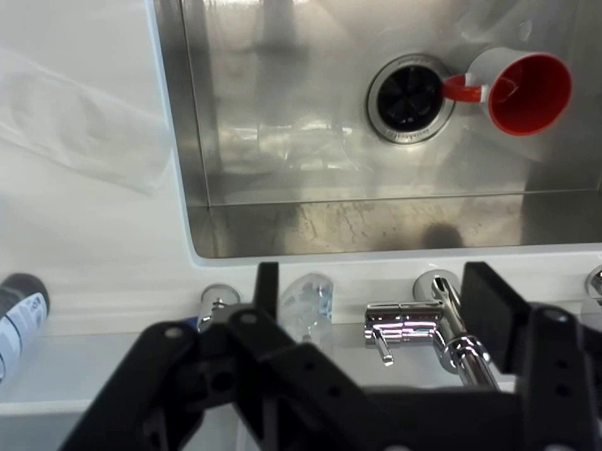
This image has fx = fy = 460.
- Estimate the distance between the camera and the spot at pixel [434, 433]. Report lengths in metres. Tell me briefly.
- Roughly 0.085 meters from the viewpoint.
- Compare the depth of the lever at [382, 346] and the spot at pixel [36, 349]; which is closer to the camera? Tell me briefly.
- The lever at [382, 346].
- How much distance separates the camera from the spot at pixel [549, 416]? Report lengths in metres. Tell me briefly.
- Close to 0.079 meters.
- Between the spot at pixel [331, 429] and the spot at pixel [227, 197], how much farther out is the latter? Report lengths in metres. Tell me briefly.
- by 0.589 meters
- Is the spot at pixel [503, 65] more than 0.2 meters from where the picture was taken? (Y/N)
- Y
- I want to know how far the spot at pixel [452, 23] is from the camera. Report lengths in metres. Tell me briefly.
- Roughly 0.570 meters from the viewpoint.
